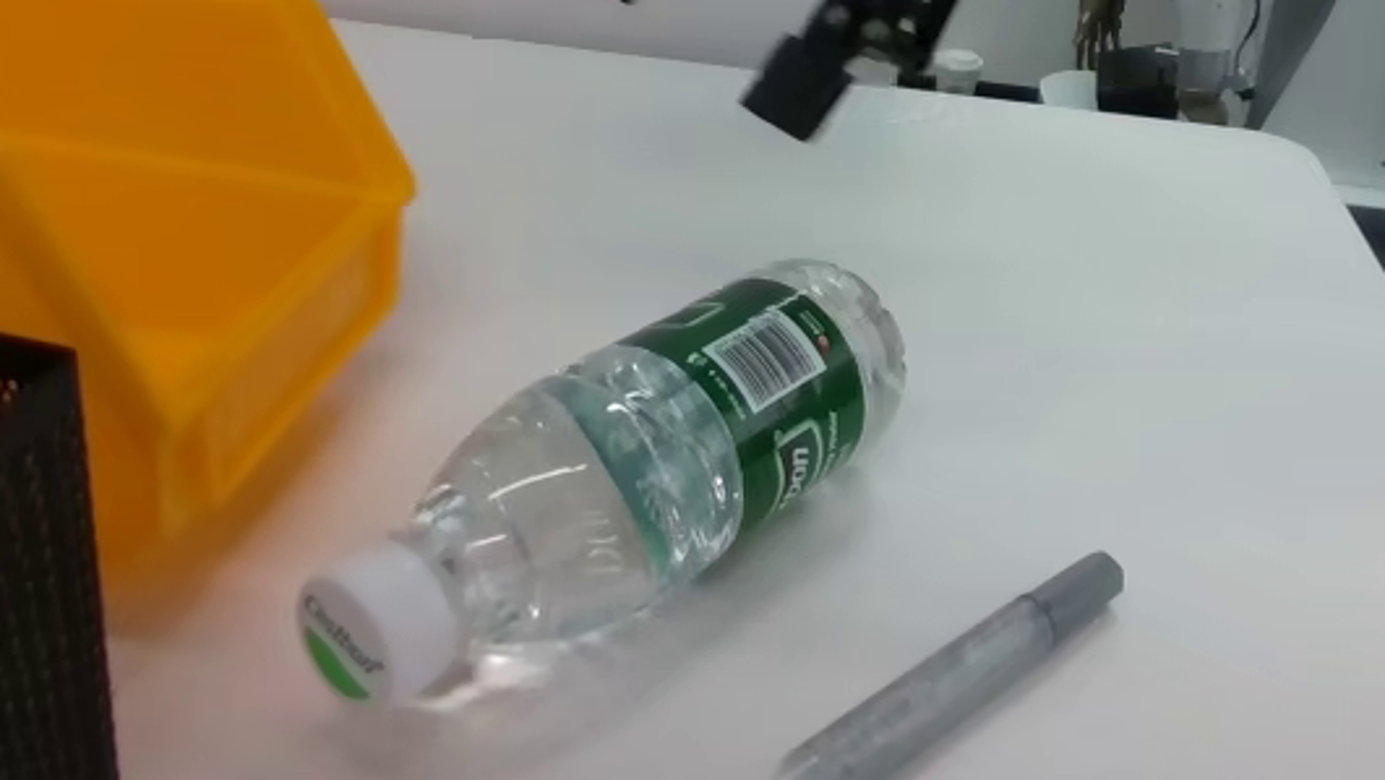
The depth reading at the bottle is 35.0 centimetres.
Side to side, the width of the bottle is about 5.6 centimetres.
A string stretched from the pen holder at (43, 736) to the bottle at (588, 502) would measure 11.4 centimetres.
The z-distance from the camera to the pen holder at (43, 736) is 27.9 centimetres.
